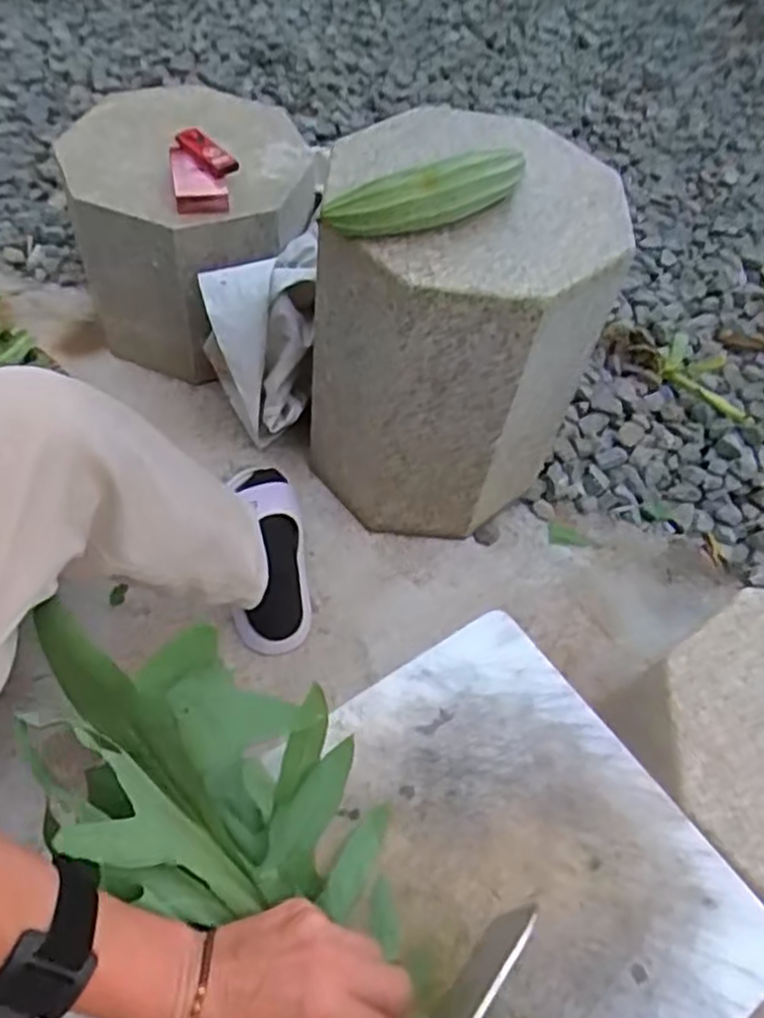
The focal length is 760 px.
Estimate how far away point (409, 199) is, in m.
0.615
